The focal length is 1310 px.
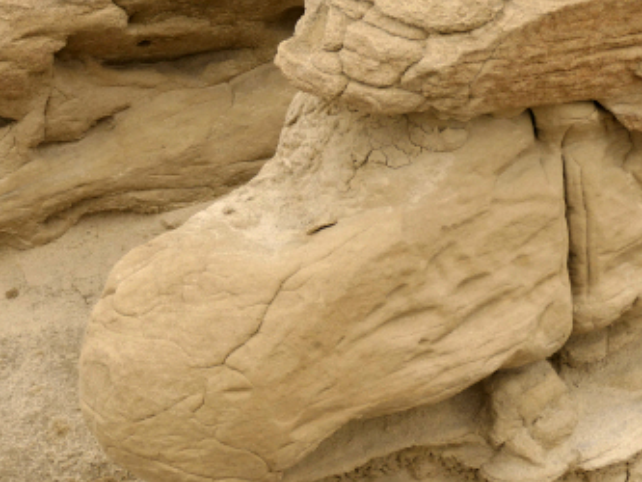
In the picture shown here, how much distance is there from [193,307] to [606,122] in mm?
1143

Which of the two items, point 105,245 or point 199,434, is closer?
point 199,434

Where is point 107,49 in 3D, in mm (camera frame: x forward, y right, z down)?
(4619, -765, -686)

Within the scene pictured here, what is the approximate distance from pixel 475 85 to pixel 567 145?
414mm

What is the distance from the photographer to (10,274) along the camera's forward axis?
4735 mm

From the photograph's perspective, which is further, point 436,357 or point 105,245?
point 105,245

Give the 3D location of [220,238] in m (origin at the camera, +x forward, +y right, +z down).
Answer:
(3.16, -0.24, -0.01)

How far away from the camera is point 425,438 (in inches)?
134

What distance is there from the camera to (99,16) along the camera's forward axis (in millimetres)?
4361

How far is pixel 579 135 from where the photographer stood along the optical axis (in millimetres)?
3297

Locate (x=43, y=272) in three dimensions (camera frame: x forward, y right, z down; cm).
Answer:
(475, -101, 12)

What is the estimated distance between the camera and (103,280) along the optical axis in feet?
15.5

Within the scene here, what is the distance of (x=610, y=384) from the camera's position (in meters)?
3.63

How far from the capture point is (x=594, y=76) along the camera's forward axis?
3.12 metres

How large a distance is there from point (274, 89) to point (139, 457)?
2.20 m

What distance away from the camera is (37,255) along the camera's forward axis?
4.78 m

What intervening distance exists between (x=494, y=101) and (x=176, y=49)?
2017 millimetres

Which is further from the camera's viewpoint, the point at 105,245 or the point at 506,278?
the point at 105,245

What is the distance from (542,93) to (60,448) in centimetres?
199

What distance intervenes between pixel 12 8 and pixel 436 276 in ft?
6.23

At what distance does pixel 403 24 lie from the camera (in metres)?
3.03
